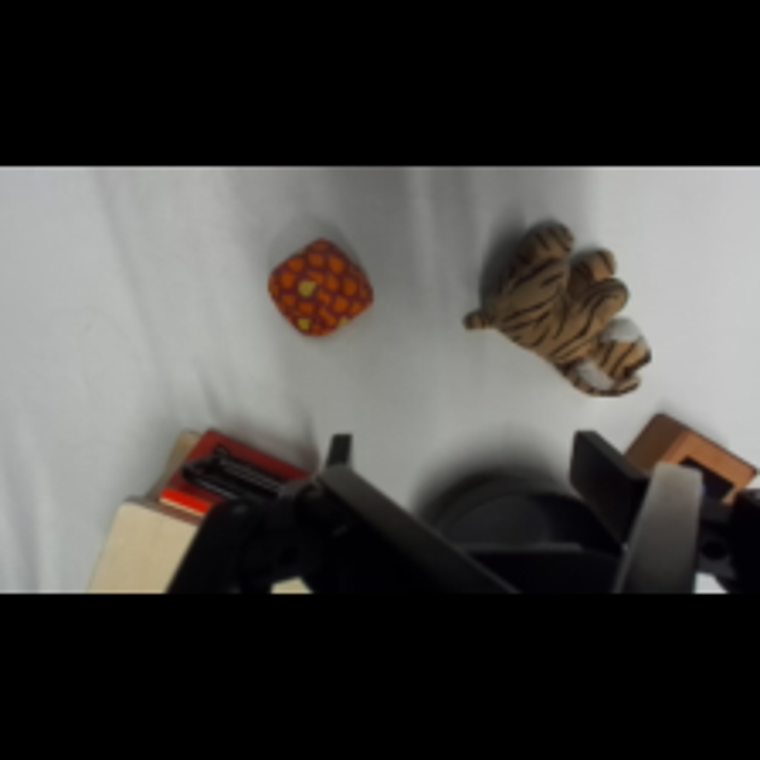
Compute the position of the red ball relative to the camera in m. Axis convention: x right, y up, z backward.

(-0.040, 0.064, -0.268)

